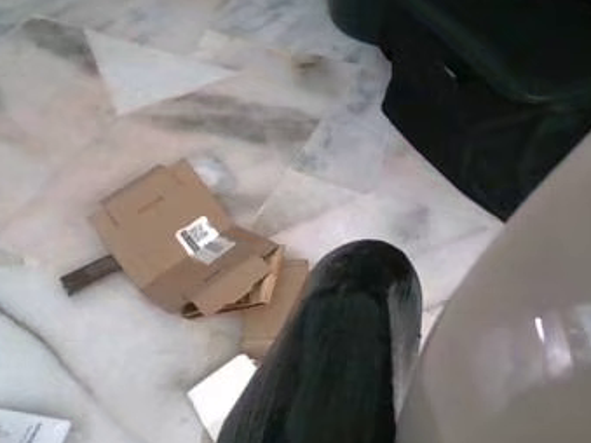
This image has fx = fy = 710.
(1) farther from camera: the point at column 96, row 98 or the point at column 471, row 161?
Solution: point at column 96, row 98
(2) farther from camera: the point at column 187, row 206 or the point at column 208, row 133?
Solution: point at column 208, row 133
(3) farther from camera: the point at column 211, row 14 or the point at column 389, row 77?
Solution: point at column 211, row 14
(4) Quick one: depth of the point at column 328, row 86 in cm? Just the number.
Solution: 116.0
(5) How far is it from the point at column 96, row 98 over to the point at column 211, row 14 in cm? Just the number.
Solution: 27.3
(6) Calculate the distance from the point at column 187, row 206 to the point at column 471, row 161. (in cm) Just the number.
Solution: 37.9
